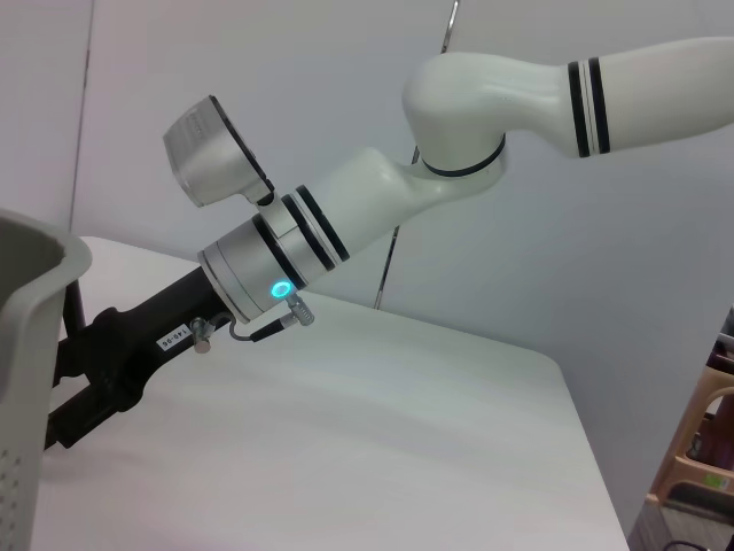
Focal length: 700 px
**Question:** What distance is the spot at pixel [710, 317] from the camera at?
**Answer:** Around 0.797 m.

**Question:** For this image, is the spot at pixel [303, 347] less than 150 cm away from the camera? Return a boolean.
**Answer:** true

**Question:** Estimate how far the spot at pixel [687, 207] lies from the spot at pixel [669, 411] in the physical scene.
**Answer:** Just about 0.246 m.

